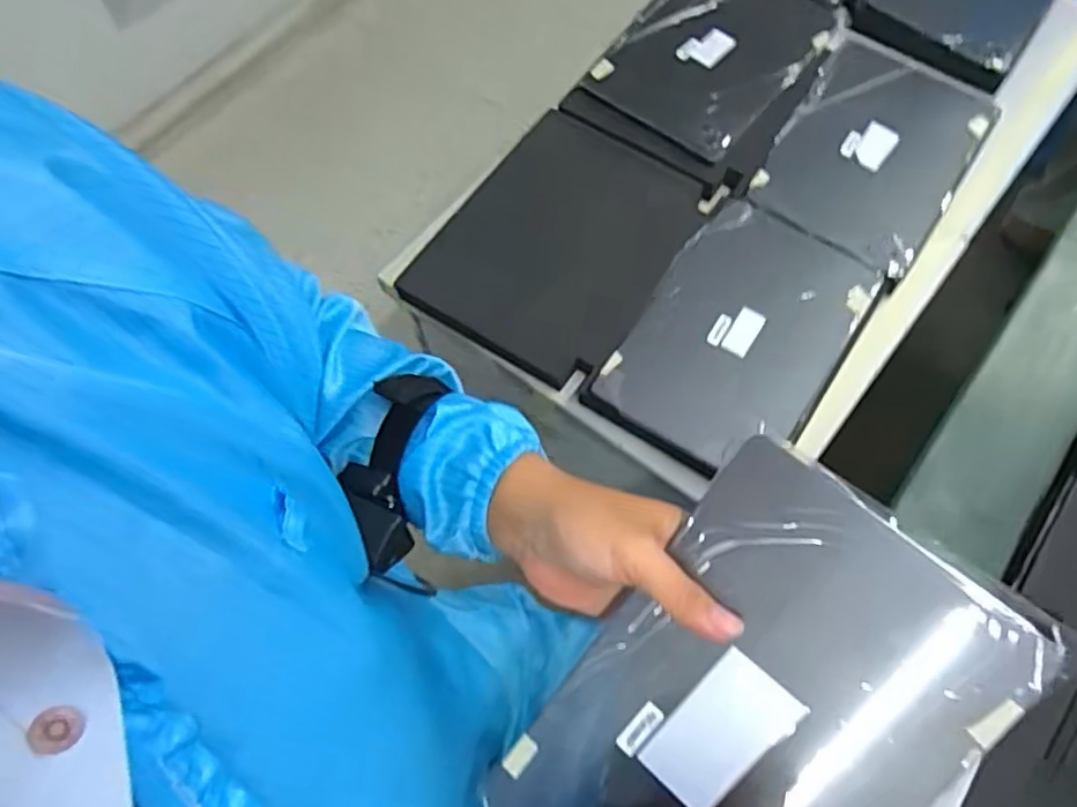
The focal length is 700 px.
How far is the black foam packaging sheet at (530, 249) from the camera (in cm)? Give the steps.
Edge pixels: (624, 143), (484, 349)
True span: about 24.0 cm
Span in the image = sqrt((624 - 484)^2 + (349 - 143)^2) = 249 px
Distance = focal length * true span / span in the image = 700 * 24.0 / 249 = 67.5 cm
